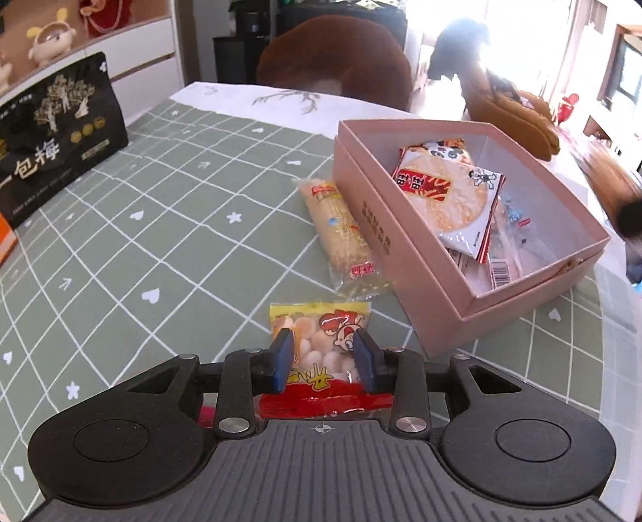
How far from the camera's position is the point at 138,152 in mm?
333

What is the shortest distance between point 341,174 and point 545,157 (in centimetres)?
181.7

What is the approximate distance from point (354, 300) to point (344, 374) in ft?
0.207

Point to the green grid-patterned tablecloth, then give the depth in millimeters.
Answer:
(168,224), 245 millimeters

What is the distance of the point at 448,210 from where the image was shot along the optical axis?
0.701 ft

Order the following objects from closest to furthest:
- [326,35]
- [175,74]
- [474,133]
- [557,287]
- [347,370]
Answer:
[347,370] → [557,287] → [474,133] → [326,35] → [175,74]

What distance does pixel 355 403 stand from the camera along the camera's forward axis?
14.4cm

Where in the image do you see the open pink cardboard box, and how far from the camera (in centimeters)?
(409, 257), 17.8 centimeters

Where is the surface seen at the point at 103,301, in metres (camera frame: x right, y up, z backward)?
(-0.171, -0.028, -0.190)

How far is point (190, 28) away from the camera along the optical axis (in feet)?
6.605

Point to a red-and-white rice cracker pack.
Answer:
(445,192)

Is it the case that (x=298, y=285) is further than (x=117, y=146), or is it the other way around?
(x=117, y=146)

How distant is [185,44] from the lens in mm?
2138

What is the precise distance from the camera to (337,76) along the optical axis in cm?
78.9

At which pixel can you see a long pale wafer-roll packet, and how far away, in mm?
(341, 233), 216 mm

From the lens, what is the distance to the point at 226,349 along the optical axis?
0.580 ft

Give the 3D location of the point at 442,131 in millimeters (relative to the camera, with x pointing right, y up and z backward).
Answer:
(128, 141, -276)

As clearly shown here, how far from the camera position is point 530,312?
199mm

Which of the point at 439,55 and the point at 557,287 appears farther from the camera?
the point at 439,55

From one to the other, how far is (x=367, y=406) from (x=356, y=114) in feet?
1.259

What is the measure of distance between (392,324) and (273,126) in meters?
0.309

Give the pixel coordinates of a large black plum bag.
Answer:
(52, 140)
